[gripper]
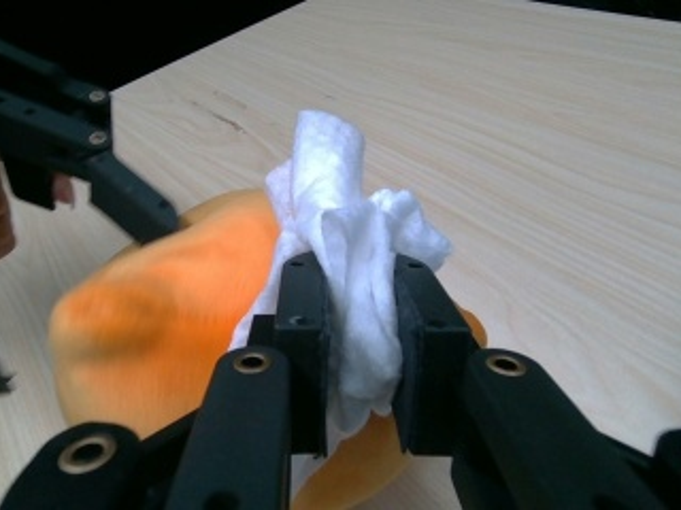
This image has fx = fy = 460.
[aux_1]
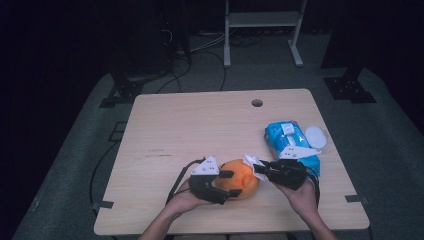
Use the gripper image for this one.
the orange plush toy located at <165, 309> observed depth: 10.4 centimeters
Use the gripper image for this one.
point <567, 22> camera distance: 44.7 centimeters
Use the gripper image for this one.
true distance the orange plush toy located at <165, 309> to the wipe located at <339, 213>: 4.6 centimeters
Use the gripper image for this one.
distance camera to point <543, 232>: 26.6 centimeters
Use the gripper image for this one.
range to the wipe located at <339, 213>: 9.4 centimeters
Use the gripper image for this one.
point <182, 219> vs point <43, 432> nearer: point <182, 219>
